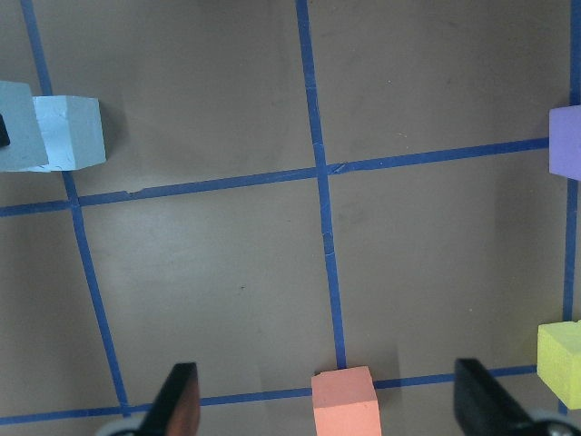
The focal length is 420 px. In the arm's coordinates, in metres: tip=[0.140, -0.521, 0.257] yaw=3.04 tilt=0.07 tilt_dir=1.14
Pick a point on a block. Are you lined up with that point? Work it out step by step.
Block: at (346, 406)
Going straight down, the gripper lands at: (310, 230)
Error right in the picture ≈ 0.029 m
Error up in the picture ≈ -0.158 m
Picture right, in the arm's axes = (cos(yaw), sin(yaw)) = (cos(3.04), sin(3.04)) = (-0.995, 0.101)
Picture up, in the arm's axes = (-sin(yaw), cos(yaw)) = (-0.101, -0.995)
Move = error right * picture right + error up * picture up = 0.029 * (-0.995, 0.101) + (-0.158) * (-0.101, -0.995) = (-0.013, 0.160) m
Target = tip + move = (0.140, -0.521) + (-0.013, 0.160) = (0.127, -0.361) m
Length of the move = sqrt((-0.013)^2 + 0.160^2) = 0.161 m
Lined up (within 0.02 m)? 0.161 >= 0.02, so no
